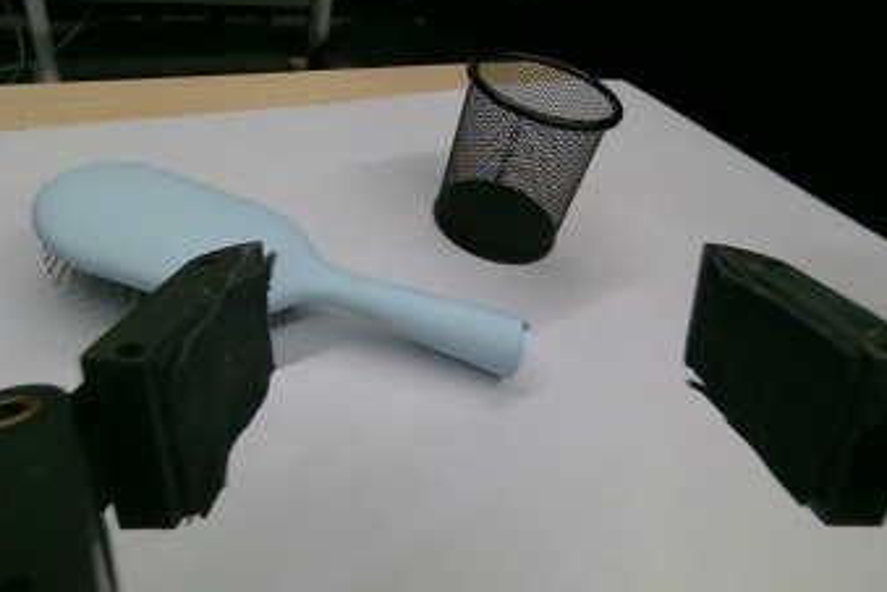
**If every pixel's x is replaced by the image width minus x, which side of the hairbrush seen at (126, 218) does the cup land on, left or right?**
Left

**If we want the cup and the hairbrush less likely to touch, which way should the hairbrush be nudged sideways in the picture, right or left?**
Left

